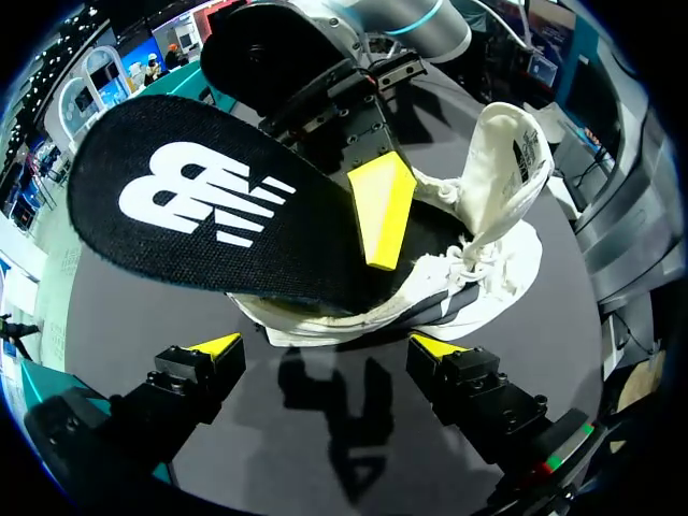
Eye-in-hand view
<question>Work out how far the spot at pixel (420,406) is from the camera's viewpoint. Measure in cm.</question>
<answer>15.7</answer>
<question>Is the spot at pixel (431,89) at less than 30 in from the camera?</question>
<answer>Yes.</answer>
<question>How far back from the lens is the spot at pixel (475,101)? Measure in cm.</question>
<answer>39.7</answer>
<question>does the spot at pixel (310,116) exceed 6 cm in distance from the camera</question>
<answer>Yes.</answer>
